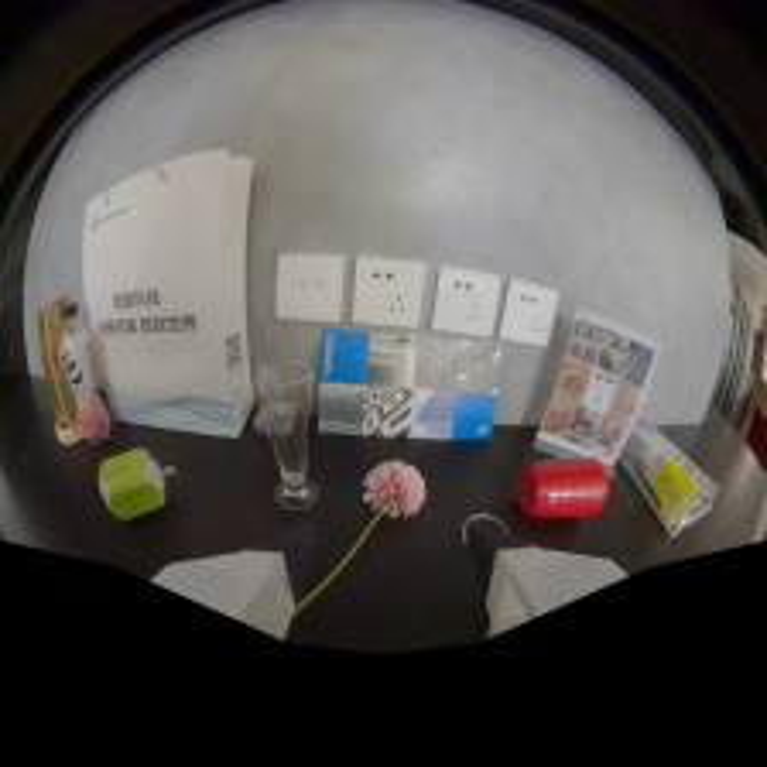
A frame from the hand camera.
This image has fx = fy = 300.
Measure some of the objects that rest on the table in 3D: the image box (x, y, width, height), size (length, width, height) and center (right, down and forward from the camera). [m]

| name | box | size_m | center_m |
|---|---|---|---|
| pink flower | [363, 459, 65, 58] | [0.062, 0.033, 0.040] | [0.012, 0.109, 0.289] |

